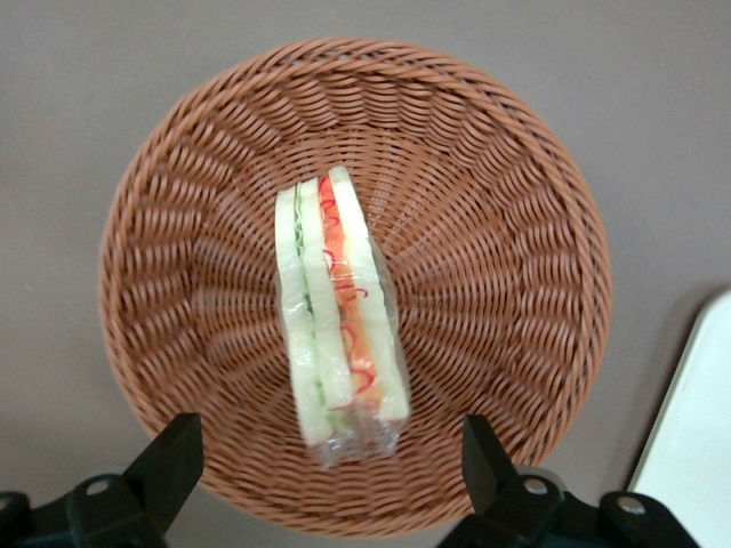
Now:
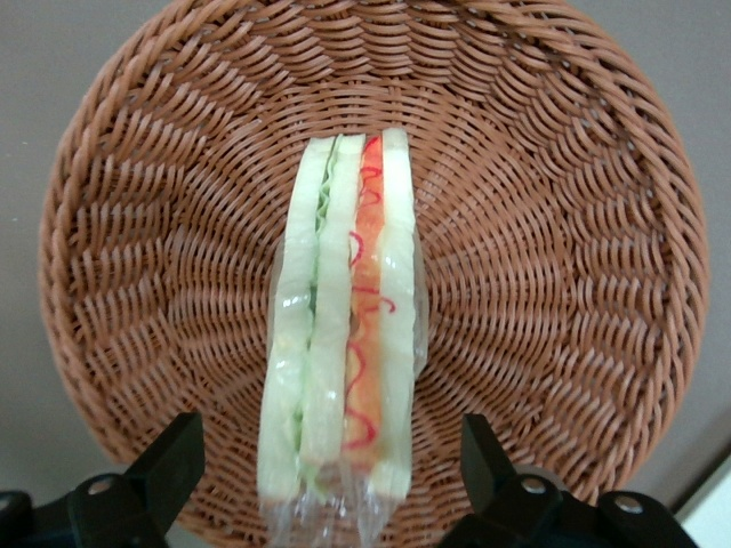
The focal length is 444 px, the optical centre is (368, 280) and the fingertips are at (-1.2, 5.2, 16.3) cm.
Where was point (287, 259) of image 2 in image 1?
[283, 282]
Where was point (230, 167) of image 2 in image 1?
[224, 230]
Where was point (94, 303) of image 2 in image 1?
[151, 361]
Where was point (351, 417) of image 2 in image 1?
[355, 373]
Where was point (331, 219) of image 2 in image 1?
[308, 245]
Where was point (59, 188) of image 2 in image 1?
[107, 281]
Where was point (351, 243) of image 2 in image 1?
[325, 258]
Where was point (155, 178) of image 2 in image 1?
[172, 255]
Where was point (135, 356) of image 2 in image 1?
[191, 396]
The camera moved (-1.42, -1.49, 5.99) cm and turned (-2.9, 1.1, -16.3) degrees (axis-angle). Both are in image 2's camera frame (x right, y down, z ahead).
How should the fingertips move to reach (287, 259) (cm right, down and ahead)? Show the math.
In image 1: (283, 282)
Lens distortion: small
Corrected for the turn = (283, 282) rotated by (2.9, -1.1, 16.3) degrees = (280, 234)
Parallax in y = 234 − 259 = -25 px
Pixels from centre = 234 − 280 = -46 px
Depth = (focal length × move down − pixels from centre × move ahead) ÷ parallax = (444 × (-1.49) − (-46) × 5.99) ÷ (-25) = (-661.56 − (-275.54)) ÷ (-25) = -386.02 ÷ (-25) = 15.4 cm
Right of the camera = (x − centre x) × depth ÷ focal length = (287 − 368) × 15.4 ÷ 444 = -2.8 cm
Down from the camera = (y − centre y) × depth ÷ focal length = (259 − 280) × 15.4 ÷ 444 = -0.7 cm
From the fingertips = (right, down, depth) − fingertips = (-2.8, -0.7, 15.4) − (-1.2, 5.2, 16.3) = (-1.6, -5.9, -0.9) cm
Between the fingers? no
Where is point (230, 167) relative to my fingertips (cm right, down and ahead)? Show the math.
In image 1: (224, 230)
Lens distortion: small
Corrected for the turn = (224, 230) rotated by (2.9, -1.1, 16.3) degrees = (237, 167)
Parallax in x = 237 − 230 = 7 px, too small to triangulate
Depth ≈ 22.5 cm
Right of the camera = (x − centre x) × depth ÷ focal length = (230 − 368) × 22.5 ÷ 444 = -7.0 cm
Down from the camera = (y − centre y) × depth ÷ focal length = (167 − 280) × 22.5 ÷ 444 = -5.7 cm
From the fingertips = (right, down, depth) − fingertips = (-7.0, -5.7, 22.5) − (-1.2, 5.2, 16.3) = (-5.8, -10.9, 6.2) cm
Between the fingers? no
